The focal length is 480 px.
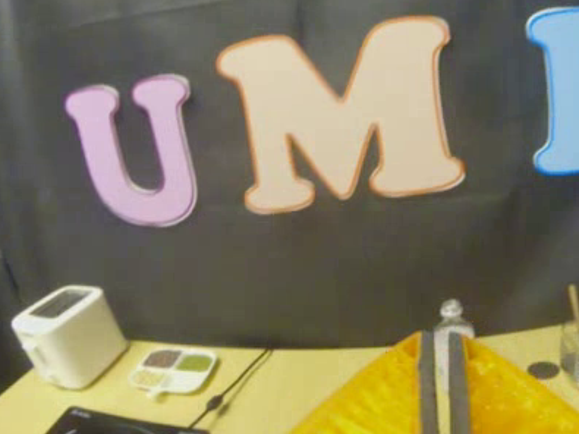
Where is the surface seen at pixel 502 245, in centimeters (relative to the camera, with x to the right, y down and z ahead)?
(36.6, 6.6, 76.2)

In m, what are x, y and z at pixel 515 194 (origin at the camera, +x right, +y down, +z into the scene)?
(0.378, -0.037, 0.725)

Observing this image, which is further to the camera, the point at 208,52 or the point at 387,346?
the point at 387,346

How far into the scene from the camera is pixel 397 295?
2.746ft

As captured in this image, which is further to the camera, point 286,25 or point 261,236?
point 261,236

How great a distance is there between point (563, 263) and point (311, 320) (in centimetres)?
49.0

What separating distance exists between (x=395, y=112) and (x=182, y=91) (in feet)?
1.223

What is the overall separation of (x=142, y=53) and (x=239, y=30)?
7.58 inches

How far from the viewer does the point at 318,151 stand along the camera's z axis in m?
0.772

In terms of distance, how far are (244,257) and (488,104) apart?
1.747 ft

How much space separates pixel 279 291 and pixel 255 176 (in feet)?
0.815

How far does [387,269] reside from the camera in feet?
2.698

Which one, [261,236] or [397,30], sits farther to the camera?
[261,236]

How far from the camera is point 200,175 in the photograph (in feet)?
2.742

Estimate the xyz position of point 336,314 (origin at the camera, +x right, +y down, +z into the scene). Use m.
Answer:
(0.080, 0.211, 0.880)

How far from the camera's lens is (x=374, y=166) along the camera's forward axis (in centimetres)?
76.3

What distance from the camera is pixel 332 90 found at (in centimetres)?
73.4

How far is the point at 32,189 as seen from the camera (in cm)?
94.5

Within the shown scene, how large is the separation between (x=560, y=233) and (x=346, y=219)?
0.385 meters

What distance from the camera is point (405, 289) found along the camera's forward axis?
32.67 inches

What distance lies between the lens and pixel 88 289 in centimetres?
96.6
